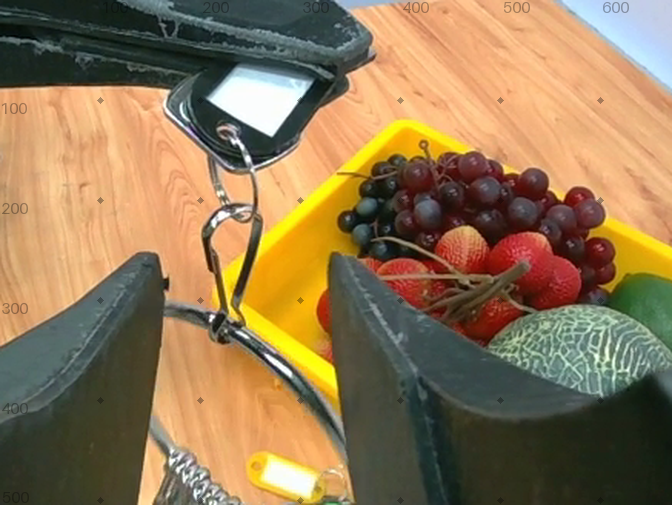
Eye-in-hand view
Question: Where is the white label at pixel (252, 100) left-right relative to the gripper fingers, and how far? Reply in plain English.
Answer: 0.6 cm right to line up with the white label at pixel (252, 100).

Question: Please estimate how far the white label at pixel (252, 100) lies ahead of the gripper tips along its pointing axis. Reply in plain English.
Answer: Close to 1.5 cm.

